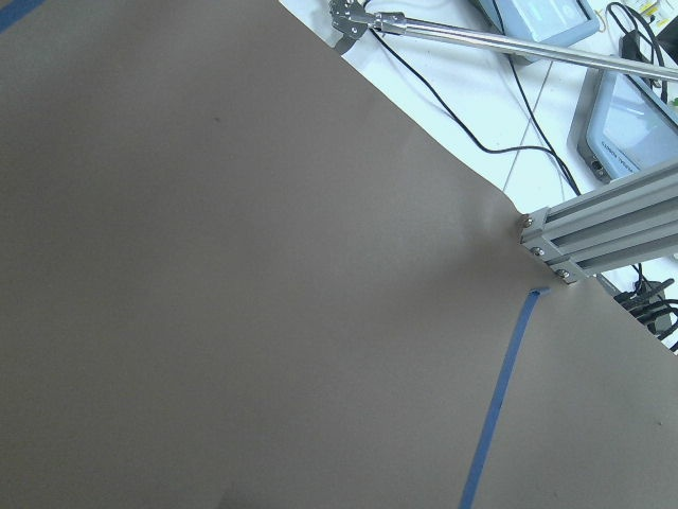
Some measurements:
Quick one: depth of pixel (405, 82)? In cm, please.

The estimated depth of pixel (405, 82) from the camera is 56.6 cm.

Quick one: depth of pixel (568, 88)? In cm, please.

The estimated depth of pixel (568, 88) from the camera is 72.4 cm.

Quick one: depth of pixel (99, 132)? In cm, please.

The estimated depth of pixel (99, 132) from the camera is 28.2 cm.

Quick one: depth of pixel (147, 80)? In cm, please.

The estimated depth of pixel (147, 80) from the camera is 30.4 cm.

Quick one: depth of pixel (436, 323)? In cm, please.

The estimated depth of pixel (436, 323) from the camera is 35.9 cm.

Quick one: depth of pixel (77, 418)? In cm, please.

The estimated depth of pixel (77, 418) from the camera is 24.0 cm.

